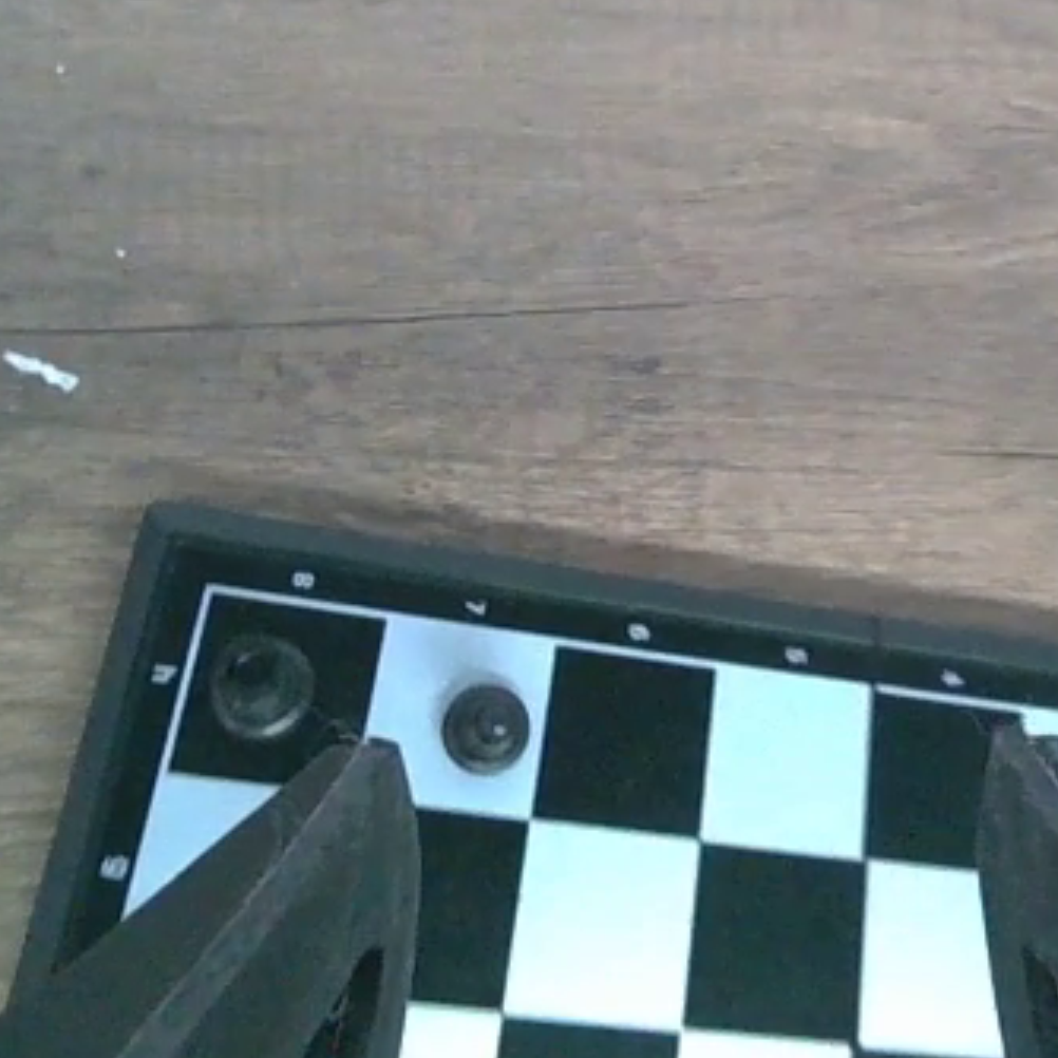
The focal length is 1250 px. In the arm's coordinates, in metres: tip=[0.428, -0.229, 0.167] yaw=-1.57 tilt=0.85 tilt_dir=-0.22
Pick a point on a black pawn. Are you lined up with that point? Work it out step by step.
Black pawn: at (486, 730)
Where the gripper would land if it went straight down: (511, 843)
Error right in the picture ≈ -0.006 m
Error up in the picture ≈ 0.019 m
Picture right, in the arm's axes = (cos(yaw), sin(yaw)) = (cos(-1.57), sin(-1.57)) = (0.001, -1.000)
Picture up, in the arm's axes = (-sin(yaw), cos(yaw)) = (1.000, 0.001)
Move = error right * picture right + error up * picture up = -0.006 * (0.001, -1.000) + 0.019 * (1.000, 0.001) = (0.019, 0.006) m
Target = tip + move = (0.428, -0.229) + (0.019, 0.006) = (0.447, -0.223) m
Length of the move = sqrt(0.019^2 + 0.006^2) = 0.01992 m
Lined up (within 0.02 m)? 0.01992 < 0.02, so yes
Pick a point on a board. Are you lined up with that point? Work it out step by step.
Board: at (704, 904)
Where the gripper would land if it went straight down: (511, 843)
Error right in the picture ≈ 0.036 m
Error up in the picture ≈ -0.010 m
Picture right, in the arm's axes = (cos(yaw), sin(yaw)) = (cos(-1.57), sin(-1.57)) = (0.001, -1.000)
Picture up, in the arm's axes = (-sin(yaw), cos(yaw)) = (1.000, 0.001)
Move = error right * picture right + error up * picture up = 0.036 * (0.001, -1.000) + (-0.010) * (1.000, 0.001) = (-0.010, -0.036) m
Target = tip + move = (0.428, -0.229) + (-0.010, -0.036) = (0.418, -0.265) m
Length of the move = sqrt((-0.010)^2 + (-0.036)^2) = 0.037 m
Lined up (within 0.02 m)? 0.037 >= 0.02, so no
